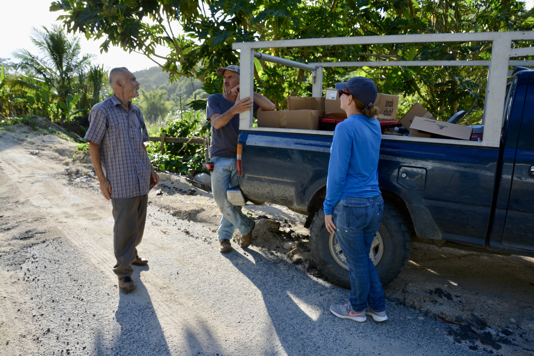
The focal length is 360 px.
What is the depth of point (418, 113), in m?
3.799
